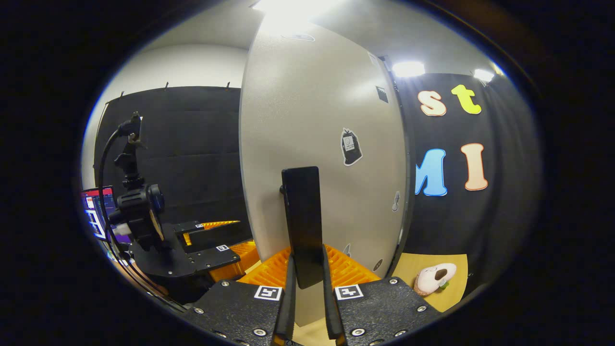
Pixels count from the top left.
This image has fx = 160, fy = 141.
Operator: Which has more distance from the camera: the point at (314, 270) or the point at (231, 98)?
Robot: point at (231, 98)
Operator: How much more distant than the point at (287, 287) is the point at (235, 154)? I need it in m.
Robot: 0.71
Operator: Could you work out the distance between the point at (314, 270) and the point at (237, 209)? I need it in m.
Robot: 0.75
Operator: If you measured from the camera, would the point at (237, 209) or the point at (259, 237) be closer?
Robot: point at (259, 237)
Operator: what depth is the point at (281, 213) at
I need it in m.
Robot: 0.13
Operator: How far are the point at (235, 154) and the point at (287, 287) from each other? I need it in m.
Robot: 0.84
